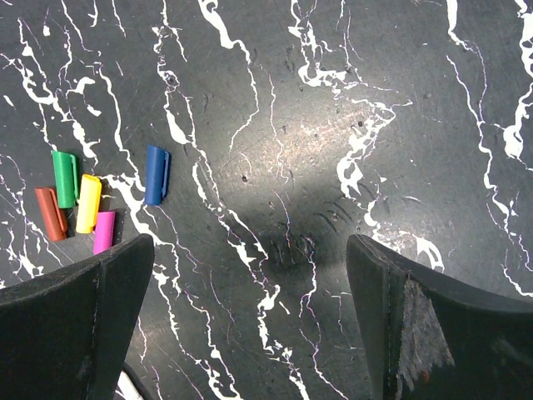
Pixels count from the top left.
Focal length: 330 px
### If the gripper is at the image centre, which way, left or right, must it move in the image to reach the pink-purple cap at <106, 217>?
left

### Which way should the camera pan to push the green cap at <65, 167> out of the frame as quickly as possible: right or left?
right

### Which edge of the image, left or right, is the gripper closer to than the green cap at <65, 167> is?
right

